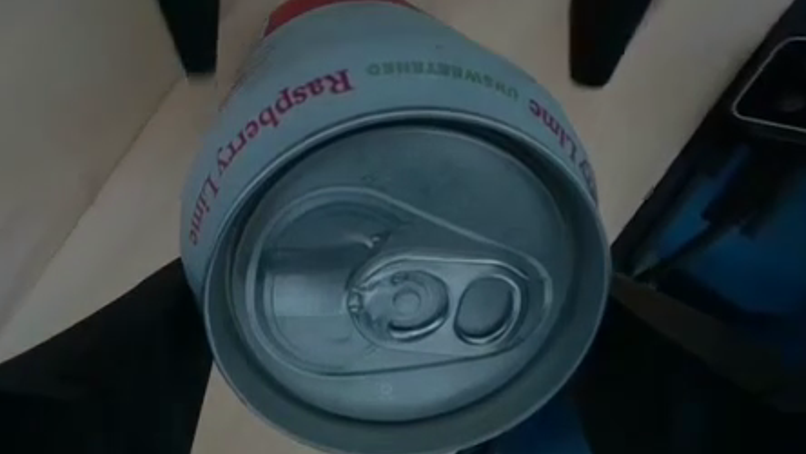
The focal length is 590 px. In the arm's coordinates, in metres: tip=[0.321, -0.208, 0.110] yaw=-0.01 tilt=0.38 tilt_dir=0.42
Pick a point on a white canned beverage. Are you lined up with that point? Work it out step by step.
White canned beverage: pixel (396, 247)
Going straight down, the gripper lands at: (392, 286)
Error right in the picture: about -0.011 m
Error up in the picture: about 0.016 m
Picture right, in the arm's axes = (cos(yaw), sin(yaw)) = (cos(-0.01), sin(-0.01)) = (1.000, -0.010)
Picture up, in the arm's axes = (-sin(yaw), cos(yaw)) = (0.010, 1.000)
Move = error right * picture right + error up * picture up = -0.011 * (1.000, -0.010) + 0.016 * (0.010, 1.000) = (-0.011, 0.016) m
Target = tip + move = (0.321, -0.208) + (-0.011, 0.016) = (0.310, -0.192) m
Distance to move = sqrt((-0.011)^2 + 0.016^2) = 0.019 m
Lined up (within 0.02 m)? 0.019 < 0.02, so yes
